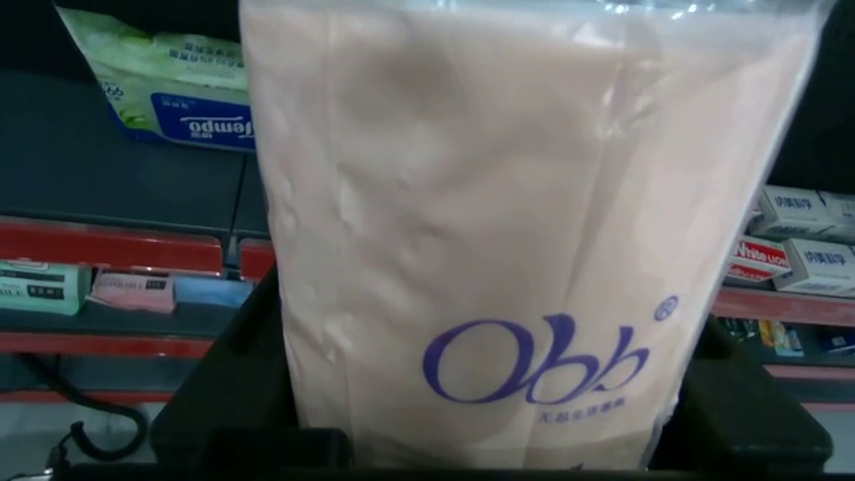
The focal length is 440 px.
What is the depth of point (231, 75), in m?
0.325
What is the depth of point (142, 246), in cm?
36.0
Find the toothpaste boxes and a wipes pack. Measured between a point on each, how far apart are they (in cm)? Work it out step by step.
Toothpaste boxes: pixel (802, 247), depth ≈ 53.9 cm
Wipes pack: pixel (174, 87), depth ≈ 32.2 cm
Difference across the image ≈ 65.9 cm
Depth difference = 53.9 − 32.2 = 21.7 cm
Straight-line distance = √(difference across the image² + depth difference²) = √(65.9² + 21.7²) = 69.4 cm
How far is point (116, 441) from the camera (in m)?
0.983
